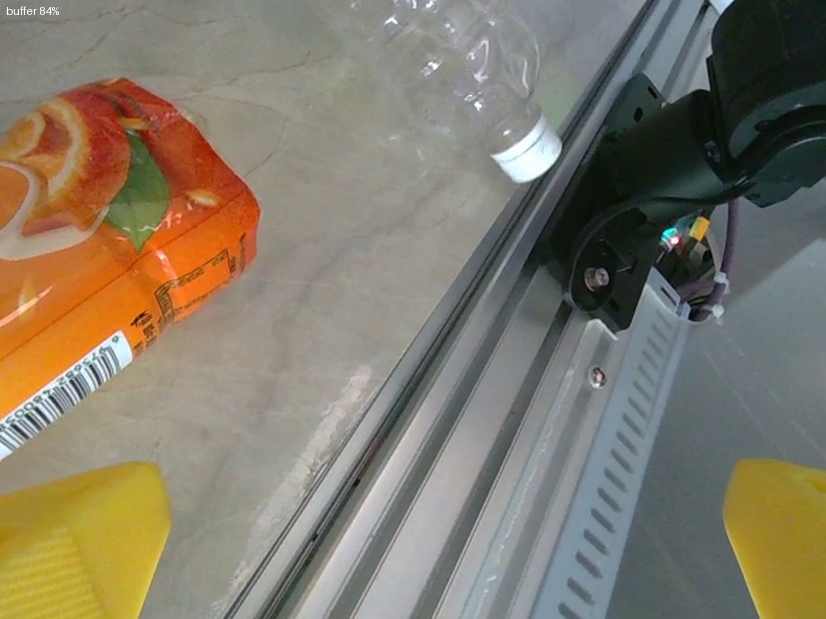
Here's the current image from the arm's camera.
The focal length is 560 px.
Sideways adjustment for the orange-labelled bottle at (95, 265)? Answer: 2.9 inches to the left
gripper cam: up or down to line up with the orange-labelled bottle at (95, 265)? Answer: up
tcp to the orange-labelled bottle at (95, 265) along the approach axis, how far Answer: 1.5 inches
